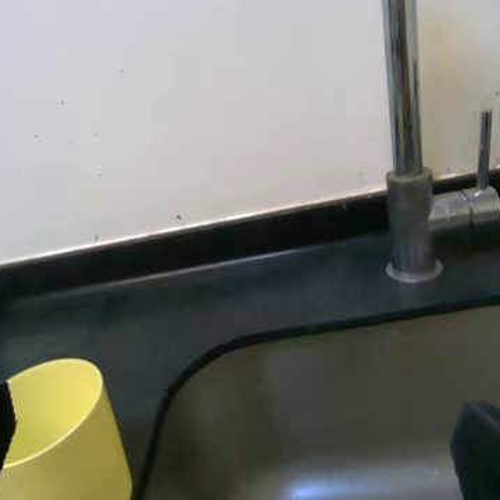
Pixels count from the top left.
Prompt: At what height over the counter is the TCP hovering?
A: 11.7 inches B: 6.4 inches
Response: B

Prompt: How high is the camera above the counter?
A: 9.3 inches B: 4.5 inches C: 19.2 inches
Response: A

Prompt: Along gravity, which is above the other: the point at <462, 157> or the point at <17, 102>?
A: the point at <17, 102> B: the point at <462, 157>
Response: A

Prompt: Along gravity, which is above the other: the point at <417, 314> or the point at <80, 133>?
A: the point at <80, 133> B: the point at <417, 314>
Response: A

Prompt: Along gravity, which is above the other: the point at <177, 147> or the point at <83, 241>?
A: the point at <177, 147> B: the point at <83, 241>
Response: A

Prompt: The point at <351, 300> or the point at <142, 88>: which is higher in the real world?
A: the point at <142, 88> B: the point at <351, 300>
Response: A

